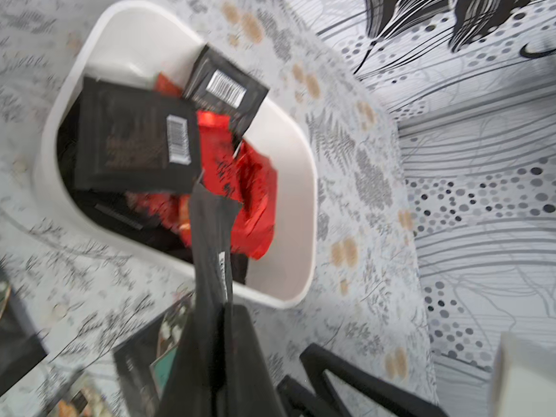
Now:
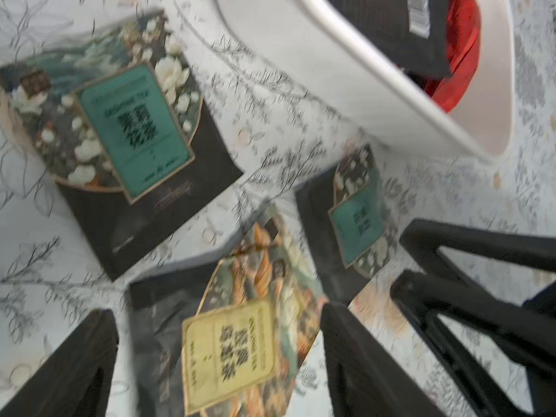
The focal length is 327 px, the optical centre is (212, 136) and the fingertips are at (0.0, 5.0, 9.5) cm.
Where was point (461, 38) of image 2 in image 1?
[253, 204]
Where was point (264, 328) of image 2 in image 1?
out of view
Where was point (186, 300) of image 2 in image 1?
out of view
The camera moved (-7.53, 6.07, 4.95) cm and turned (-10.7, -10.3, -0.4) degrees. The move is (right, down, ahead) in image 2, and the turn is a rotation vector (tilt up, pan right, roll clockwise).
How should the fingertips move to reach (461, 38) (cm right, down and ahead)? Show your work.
Match in image 1: (253, 204)
Lens distortion: small
With the camera's turn undone = (253, 204) rotated by (10.7, 10.3, 0.4) degrees = (313, 144)
Shift in x = 313 - 461 = -148 px
Pixels from centre = 313 - 212 = 101 px
Depth = (focal length × move right - pixels from centre × move ahead) / shift = (327 × (-7.53) - 101 × 4.95) / (-148) = (-2462.31 - 499.95) / (-148) = -2962.26 / (-148) = 20.0 cm
Right of the camera ≈ 15.2 cm
Down from the camera ≈ -5.6 cm
Offset = (right, down, depth) - fingertips = (15.2, -5.6, 20.0) - (0.0, 5.0, 9.5) = (15.2, -10.6, 10.5) cm
Would the fingertips close on that exact spot? no
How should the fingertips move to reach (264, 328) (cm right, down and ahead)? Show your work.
Match in image 1: out of view, so can't triangulate
Depth by eye ≈ 16.4 cm
Right of the camera ≈ 2.6 cm
Down from the camera ≈ 9.0 cm
Offset = (right, down, depth) - fingertips = (2.6, 9.0, 16.4) - (0.0, 5.0, 9.5) = (2.6, 4.0, 6.9) cm
Would the fingertips close on that exact spot? no
